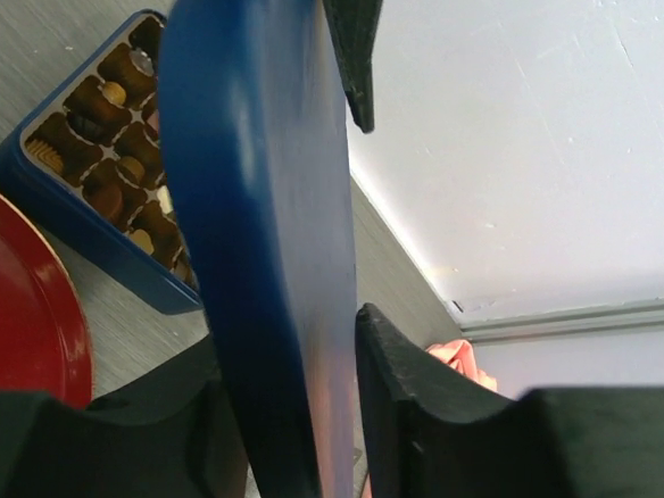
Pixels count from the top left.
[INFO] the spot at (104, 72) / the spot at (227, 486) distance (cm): 35.5
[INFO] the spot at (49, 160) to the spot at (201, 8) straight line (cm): 32.5
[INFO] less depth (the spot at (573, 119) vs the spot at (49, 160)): spot at (49, 160)
